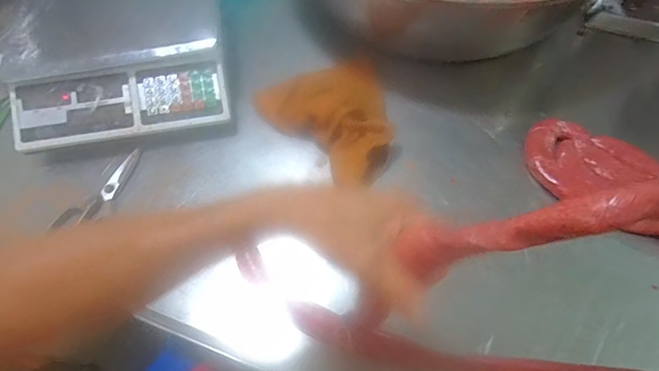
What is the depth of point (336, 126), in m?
0.599
